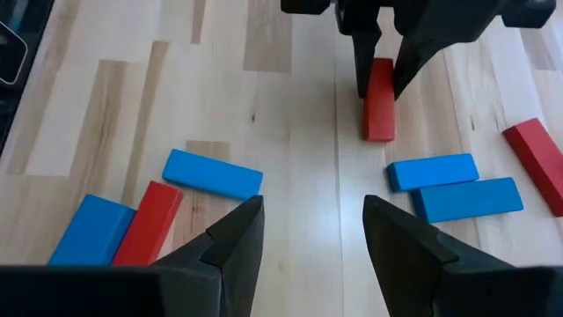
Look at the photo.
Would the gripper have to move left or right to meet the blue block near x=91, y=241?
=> Left, I think.
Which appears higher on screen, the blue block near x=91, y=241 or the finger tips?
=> The finger tips are higher in the picture.
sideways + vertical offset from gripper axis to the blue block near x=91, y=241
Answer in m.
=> It's 0.139 meters to the left and 0.060 meters down in the gripper's frame.
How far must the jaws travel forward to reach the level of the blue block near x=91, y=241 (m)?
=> 0.059 meters more.
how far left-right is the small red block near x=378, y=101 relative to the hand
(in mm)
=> I'd say 71 millimeters to the right.
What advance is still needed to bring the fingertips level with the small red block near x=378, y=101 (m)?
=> Around 0.159 meters forward.
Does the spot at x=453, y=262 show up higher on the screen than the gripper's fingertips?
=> No.
